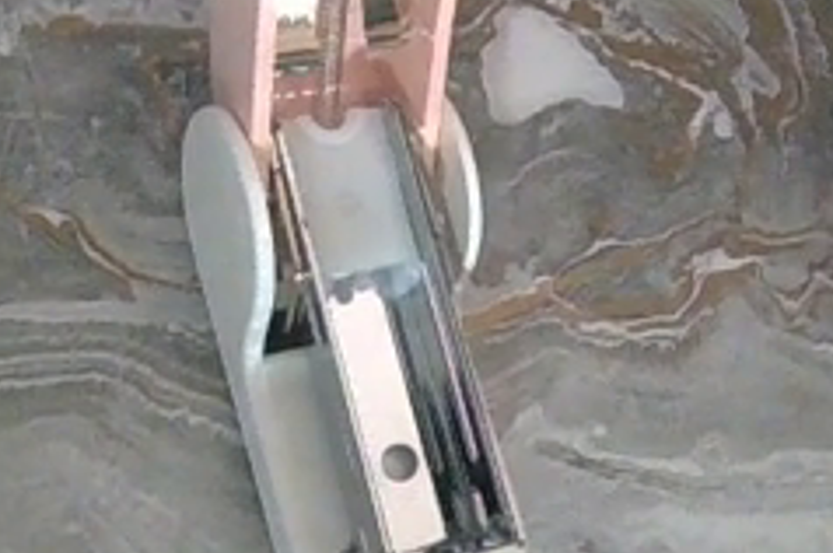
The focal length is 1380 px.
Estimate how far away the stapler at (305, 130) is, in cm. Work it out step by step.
Real size ≈ 3.0 cm
Opposite edges: (188, 133), (461, 127)
Size in pixels = √((461 − 188)² + (133 − 127)²) = 273 px
Distance = focal length × real size ÷ size in pixels = 1380 × 3.0 ÷ 273 = 15.2 cm
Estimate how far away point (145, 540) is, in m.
0.150
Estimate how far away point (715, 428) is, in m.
0.184
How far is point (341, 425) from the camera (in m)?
0.148
